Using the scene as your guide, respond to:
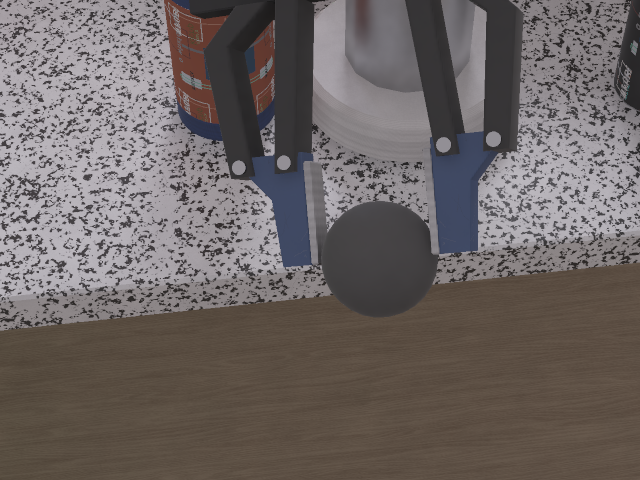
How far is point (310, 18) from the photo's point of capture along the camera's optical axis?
0.422 m

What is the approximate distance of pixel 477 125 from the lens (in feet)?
2.593

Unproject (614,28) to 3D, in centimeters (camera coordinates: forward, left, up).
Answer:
(87.4, -19.3, 13.9)

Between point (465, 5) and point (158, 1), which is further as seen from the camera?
point (158, 1)

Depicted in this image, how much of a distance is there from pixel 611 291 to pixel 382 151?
1144 millimetres

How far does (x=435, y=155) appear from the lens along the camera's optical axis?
40.0 cm

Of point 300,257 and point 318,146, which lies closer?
point 300,257

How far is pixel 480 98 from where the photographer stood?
78.5 centimetres

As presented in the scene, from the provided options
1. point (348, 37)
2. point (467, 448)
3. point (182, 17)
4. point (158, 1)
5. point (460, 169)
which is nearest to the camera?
point (460, 169)

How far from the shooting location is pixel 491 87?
39.3 cm

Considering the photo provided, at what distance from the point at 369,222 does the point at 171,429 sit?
1370 millimetres

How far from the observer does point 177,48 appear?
768 mm

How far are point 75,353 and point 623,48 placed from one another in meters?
1.156

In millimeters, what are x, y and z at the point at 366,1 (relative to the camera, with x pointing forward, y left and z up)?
(749, -26, 134)

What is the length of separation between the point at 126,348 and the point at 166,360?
0.194 ft

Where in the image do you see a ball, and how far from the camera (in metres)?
(379, 259), 0.394 metres

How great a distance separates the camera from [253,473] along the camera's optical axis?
1688 mm

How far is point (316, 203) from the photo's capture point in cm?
41.5
